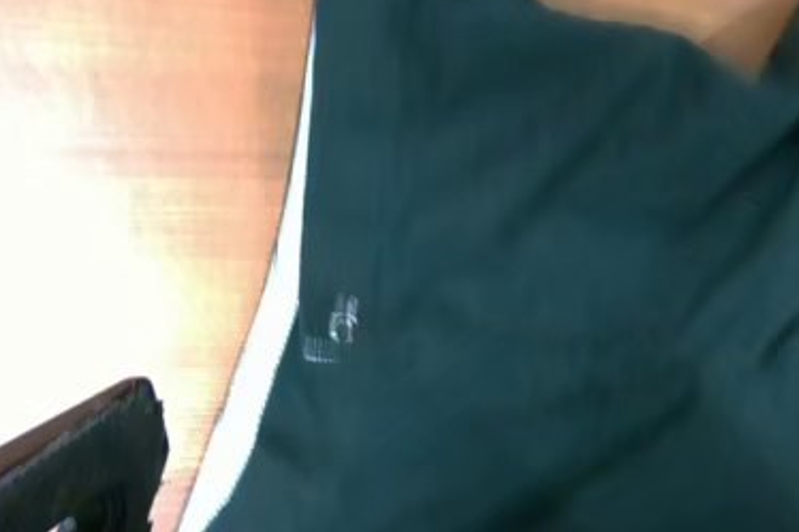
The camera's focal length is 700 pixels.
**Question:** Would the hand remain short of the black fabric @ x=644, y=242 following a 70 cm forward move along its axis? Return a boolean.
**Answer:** False

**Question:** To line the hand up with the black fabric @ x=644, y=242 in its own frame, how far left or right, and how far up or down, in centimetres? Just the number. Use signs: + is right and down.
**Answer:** (8.0, 14.4)

